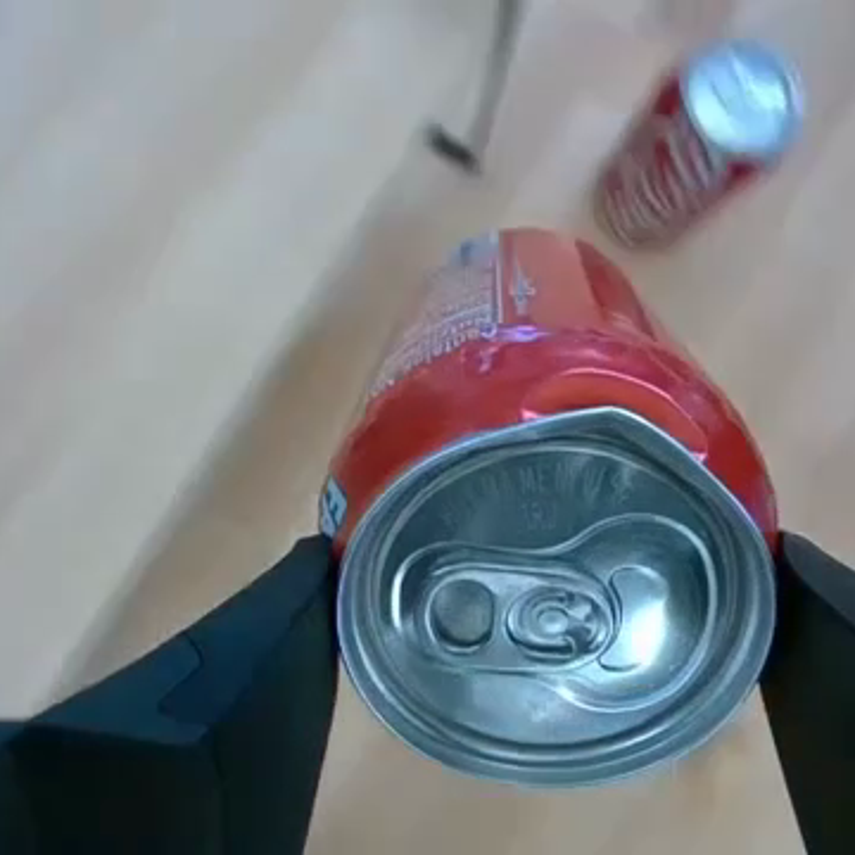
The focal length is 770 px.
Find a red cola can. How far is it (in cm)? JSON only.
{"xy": [713, 131], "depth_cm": 32.9}
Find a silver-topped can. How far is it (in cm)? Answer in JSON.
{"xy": [554, 602], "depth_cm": 9.5}
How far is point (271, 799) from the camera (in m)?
0.071
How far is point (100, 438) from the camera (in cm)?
27.4
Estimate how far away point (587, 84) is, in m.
0.458
